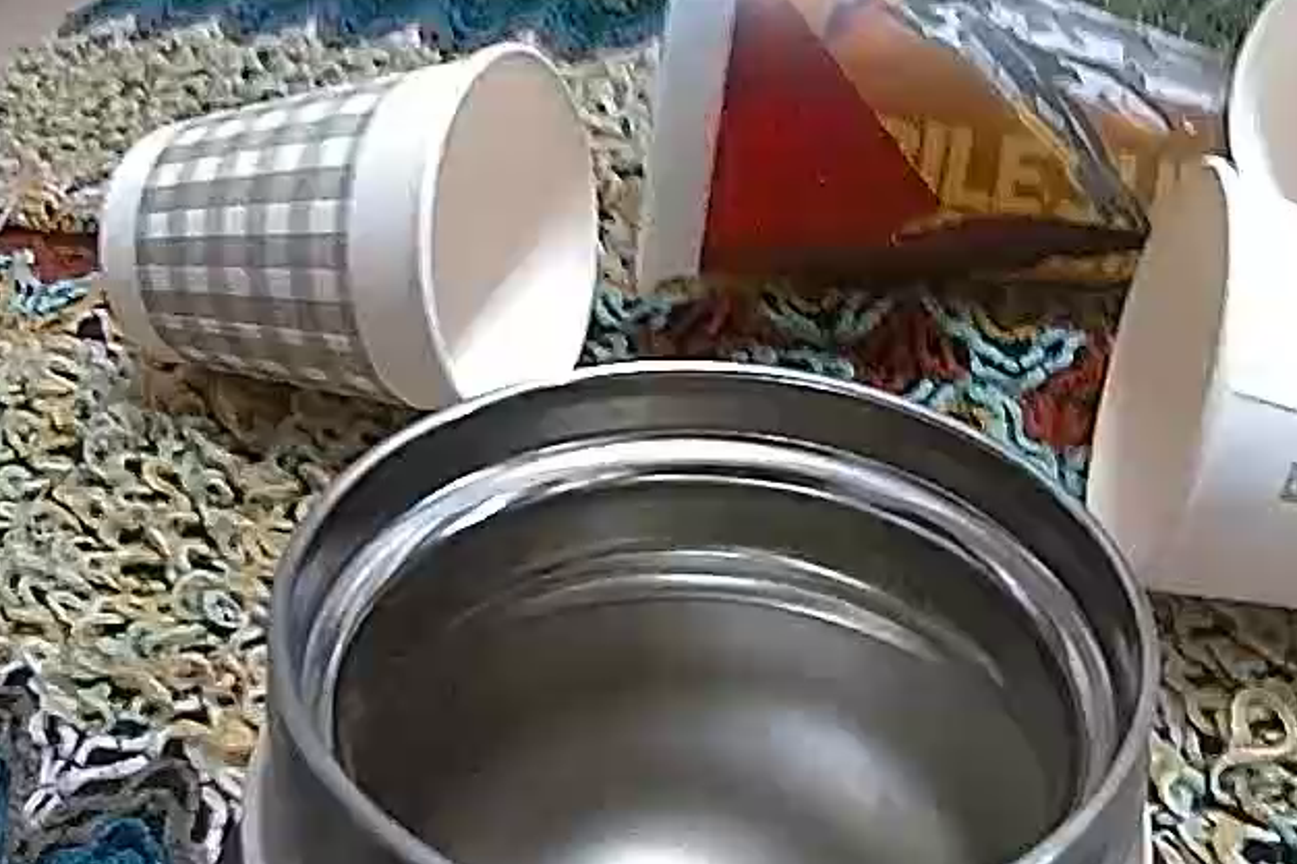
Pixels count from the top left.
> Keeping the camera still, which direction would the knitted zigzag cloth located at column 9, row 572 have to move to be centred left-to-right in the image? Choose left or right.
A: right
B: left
A
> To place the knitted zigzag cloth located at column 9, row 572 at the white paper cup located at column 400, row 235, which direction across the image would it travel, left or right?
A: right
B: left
A
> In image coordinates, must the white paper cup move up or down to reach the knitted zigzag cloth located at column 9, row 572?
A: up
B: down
B
